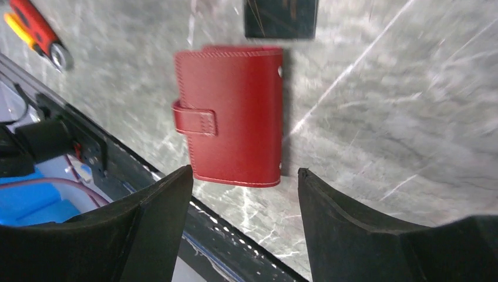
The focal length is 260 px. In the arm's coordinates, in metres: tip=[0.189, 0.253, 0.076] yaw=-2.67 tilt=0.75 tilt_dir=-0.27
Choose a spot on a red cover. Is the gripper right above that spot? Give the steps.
Red cover: at (227, 108)
Spot straight below the gripper: (293, 138)
Gap right in the image ~ -0.038 m
Gap up in the image ~ 0.025 m
Image right, in the arm's axes = (cos(yaw), sin(yaw)) = (cos(-2.67), sin(-2.67)) = (-0.891, -0.454)
Image up, in the arm's axes = (-sin(yaw), cos(yaw)) = (0.454, -0.891)
Move = gap right * image right + gap up * image up = -0.038 * (-0.891, -0.454) + 0.025 * (0.454, -0.891) = (0.045, -0.005) m
Target = tip + move = (0.189, 0.253) + (0.045, -0.005) = (0.234, 0.248) m
Distance to move = sqrt(0.045**2 + (-0.005)**2) = 0.045 m
Lined up (within 0.02 m)? 0.045 >= 0.02, so no
